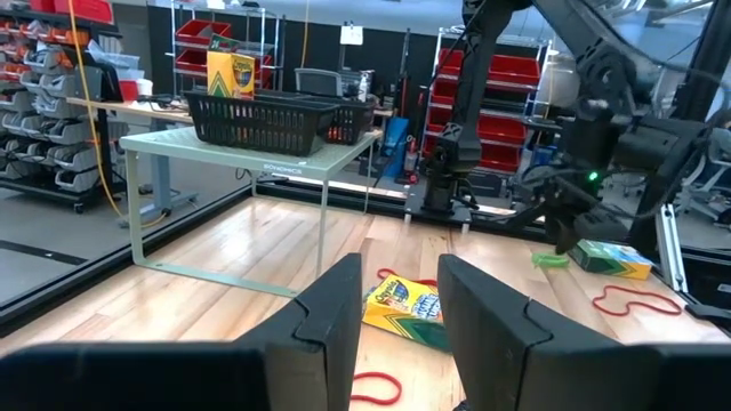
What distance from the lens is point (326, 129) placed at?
467 mm

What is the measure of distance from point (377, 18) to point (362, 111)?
388.7cm

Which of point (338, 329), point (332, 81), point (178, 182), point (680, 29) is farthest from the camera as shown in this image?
point (680, 29)

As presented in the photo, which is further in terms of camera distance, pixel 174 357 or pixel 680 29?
pixel 680 29

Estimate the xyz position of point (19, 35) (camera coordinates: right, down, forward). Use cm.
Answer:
(-207.6, -103.1, 219.1)

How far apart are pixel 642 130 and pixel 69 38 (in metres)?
2.729

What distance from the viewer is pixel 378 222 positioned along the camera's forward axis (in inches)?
26.63

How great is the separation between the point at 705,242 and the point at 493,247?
355.3 cm

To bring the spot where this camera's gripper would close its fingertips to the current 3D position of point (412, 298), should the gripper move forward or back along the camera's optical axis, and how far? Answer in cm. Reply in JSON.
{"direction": "forward", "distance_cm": 29.1}

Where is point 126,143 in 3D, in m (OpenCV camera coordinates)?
(-0.259, -0.070, 0.392)

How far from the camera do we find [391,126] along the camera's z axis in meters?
3.650

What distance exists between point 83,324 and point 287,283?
19.6cm

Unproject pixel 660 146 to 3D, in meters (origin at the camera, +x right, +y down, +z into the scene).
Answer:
(0.324, -0.069, 0.406)

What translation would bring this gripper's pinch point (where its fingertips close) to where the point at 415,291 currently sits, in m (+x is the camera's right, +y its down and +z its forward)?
(0.042, 0.074, 0.305)

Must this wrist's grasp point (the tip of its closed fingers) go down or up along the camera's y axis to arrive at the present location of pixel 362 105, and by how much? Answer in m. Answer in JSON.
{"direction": "up", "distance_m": 0.157}

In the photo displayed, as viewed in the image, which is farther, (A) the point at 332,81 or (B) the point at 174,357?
(A) the point at 332,81

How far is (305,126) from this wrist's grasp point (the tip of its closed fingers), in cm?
30.5

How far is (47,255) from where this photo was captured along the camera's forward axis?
1897 millimetres

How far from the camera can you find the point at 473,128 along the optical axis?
0.646 m

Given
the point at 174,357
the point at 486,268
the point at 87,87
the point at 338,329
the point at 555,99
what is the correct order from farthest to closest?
the point at 555,99 > the point at 87,87 > the point at 486,268 > the point at 338,329 > the point at 174,357

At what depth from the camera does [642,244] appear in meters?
0.642

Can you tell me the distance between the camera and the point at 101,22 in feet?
7.285

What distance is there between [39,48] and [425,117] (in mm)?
3058

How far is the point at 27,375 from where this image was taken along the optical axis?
0.035 metres

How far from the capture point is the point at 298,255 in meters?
0.518

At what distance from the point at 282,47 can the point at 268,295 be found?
4.282 meters

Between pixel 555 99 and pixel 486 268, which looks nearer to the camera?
pixel 486 268
